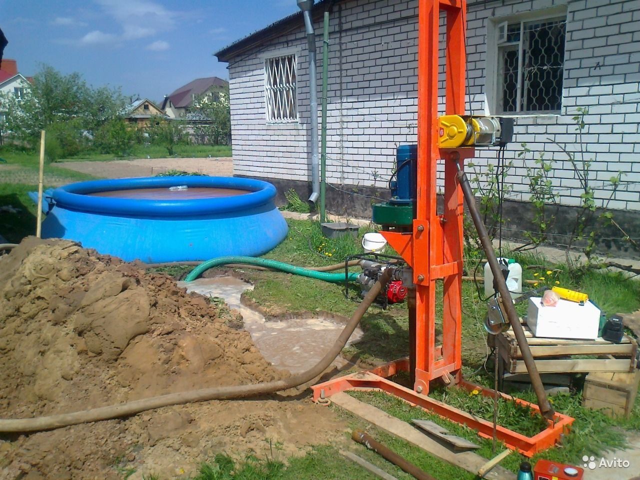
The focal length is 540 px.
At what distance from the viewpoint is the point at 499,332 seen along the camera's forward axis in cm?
308

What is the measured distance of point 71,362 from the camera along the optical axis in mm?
3551

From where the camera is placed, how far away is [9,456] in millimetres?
3020

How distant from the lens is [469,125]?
3.10 metres

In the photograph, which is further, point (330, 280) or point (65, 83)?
point (65, 83)

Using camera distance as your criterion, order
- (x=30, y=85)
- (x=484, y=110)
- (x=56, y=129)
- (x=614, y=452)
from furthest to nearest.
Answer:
(x=30, y=85), (x=56, y=129), (x=484, y=110), (x=614, y=452)

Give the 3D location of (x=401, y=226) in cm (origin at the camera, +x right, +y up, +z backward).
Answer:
(52, 9, -350)

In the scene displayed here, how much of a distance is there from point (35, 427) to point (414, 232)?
246 cm

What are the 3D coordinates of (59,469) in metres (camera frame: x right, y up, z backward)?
(-1.38, -1.22, -2.89)

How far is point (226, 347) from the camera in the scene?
3.87 m

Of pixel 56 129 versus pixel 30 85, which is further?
pixel 30 85

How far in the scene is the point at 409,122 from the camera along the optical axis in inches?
357

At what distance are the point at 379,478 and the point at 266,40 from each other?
419 inches

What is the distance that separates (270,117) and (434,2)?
366 inches

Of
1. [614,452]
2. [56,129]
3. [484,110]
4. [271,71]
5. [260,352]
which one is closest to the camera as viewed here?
[614,452]

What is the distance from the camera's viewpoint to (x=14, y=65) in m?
65.5

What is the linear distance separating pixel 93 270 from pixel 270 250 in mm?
3921

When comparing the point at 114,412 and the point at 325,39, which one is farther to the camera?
the point at 325,39

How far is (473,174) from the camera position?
814 centimetres

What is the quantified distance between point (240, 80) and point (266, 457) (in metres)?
11.1

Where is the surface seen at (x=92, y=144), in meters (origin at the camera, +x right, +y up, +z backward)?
(-13.52, 5.69, -32.34)

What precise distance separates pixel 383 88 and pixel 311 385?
671 centimetres

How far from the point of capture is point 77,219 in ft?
24.6
